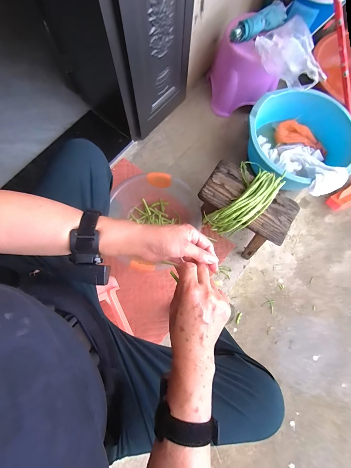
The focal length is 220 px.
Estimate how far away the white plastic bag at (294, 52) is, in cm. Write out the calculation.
Opposite edges: (275, 28), (307, 89)
Actual span ≈ 20.3 cm
Span in the image = √((307 - 275)² + (89 - 28)²) = 69 px
Depth = focal length × actual span / span in the image = 220 × 20.3 / 69 = 64.7 cm
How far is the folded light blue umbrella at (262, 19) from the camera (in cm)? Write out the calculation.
Opposite edges: (230, 41), (286, 9)
Actual span ≈ 18.3 cm
Span in the image = √((286 - 230)² + (41 - 9)²) = 64 px
Depth = focal length × actual span / span in the image = 220 × 18.3 / 64 = 62.9 cm
